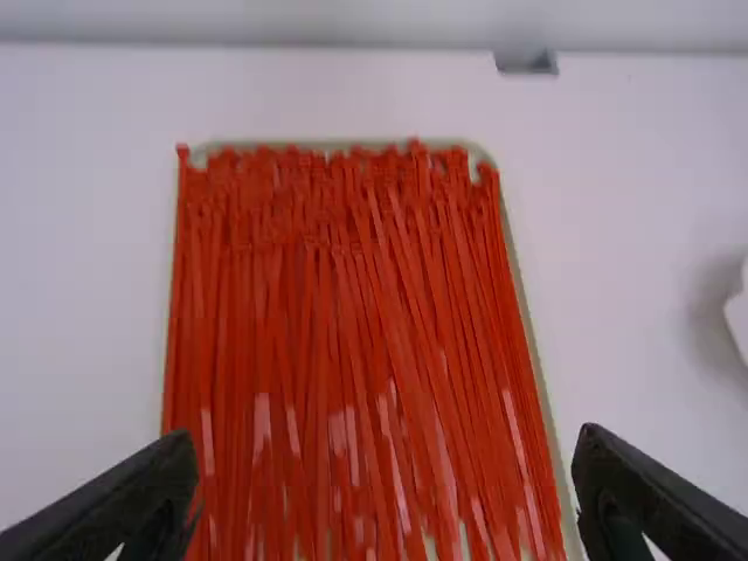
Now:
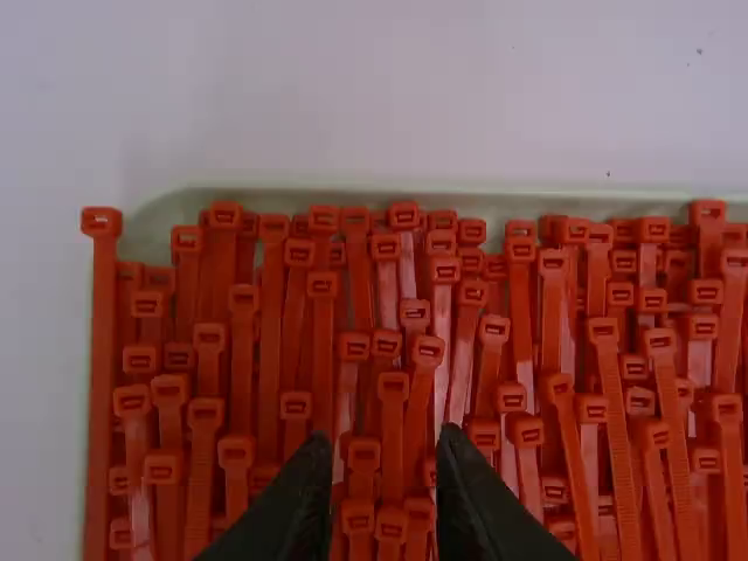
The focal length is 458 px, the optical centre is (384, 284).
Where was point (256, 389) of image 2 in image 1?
[237, 208]
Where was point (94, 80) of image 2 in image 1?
[174, 116]
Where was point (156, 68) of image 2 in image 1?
[197, 111]
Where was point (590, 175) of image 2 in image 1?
[369, 139]
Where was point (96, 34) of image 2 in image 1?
[175, 102]
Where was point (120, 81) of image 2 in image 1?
[184, 116]
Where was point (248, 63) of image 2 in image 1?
[233, 109]
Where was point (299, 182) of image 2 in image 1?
[253, 144]
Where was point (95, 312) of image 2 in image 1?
[178, 181]
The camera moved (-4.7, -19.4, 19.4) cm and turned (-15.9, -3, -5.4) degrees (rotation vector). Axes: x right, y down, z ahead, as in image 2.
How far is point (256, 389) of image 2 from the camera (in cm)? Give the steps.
Match in image 1: (237, 208)
Lens distortion: small
Without the rotation = (237, 208) rotated by (15.9, 3, 5.4) degrees = (265, 56)
Shift in y = 56 - 389 = -333 px
Pixels from centre = 56 - 284 = -228 px
Depth = (focal length · move down - pixels from centre · move ahead) / shift = (458 · (-19.4) - (-228) · 19.4) / (-333) = (-8885.2 - (-4423.2)) / (-333) = -4462 / (-333) = 13.4 cm
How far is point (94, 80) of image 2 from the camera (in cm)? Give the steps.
Match in image 1: (174, 116)
Lens distortion: small
Without the rotation = (174, 116) rotated by (15.9, 3, 5.4) degrees = (196, -65)
Shift in y = -65 - 80 = -145 px
Pixels from centre = -65 - 284 = -349 px
Depth = (focal length · move down - pixels from centre · move ahead) / shift = (458 · (-19.4) - (-349) · 19.4) / (-145) = (-8885.2 - (-6770.6)) / (-145) = -2114.6 / (-145) = 14.6 cm
